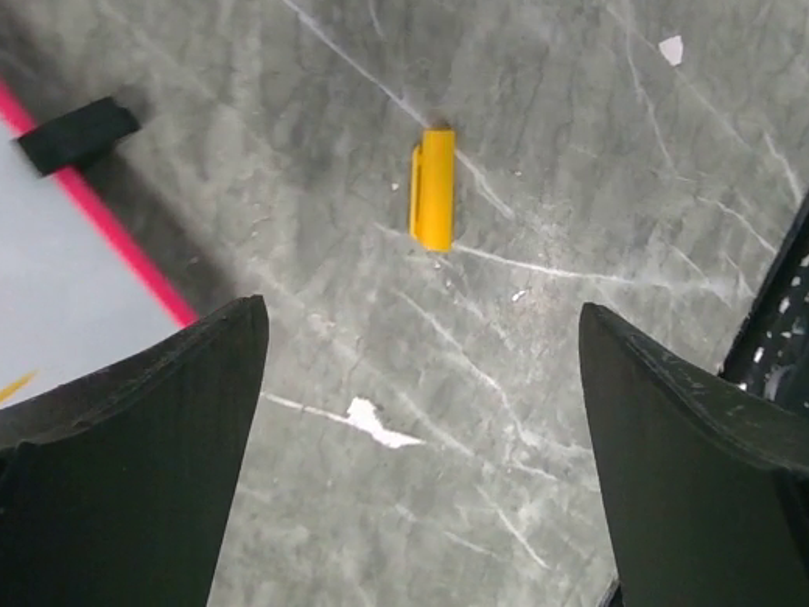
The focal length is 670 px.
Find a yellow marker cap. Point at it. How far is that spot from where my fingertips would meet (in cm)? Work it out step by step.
Where the fingertips would meet: at (421, 316), depth ≈ 14.9 cm
Yellow marker cap: at (433, 189), depth ≈ 23.1 cm
Ahead = object depth − fingertip depth = 23.1 − 14.9 = 8.2 cm
Right of the fingertips ≈ 0.1 cm
Down from the fingertips ≈ -3.4 cm
Straight-line distance = √(ahead² + right² + down²) = √(8.2² + 0.1² + (-3.4)²) = 8.9 cm
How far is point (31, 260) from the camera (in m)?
0.20
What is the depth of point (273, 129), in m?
0.23
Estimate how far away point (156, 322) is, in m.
0.21
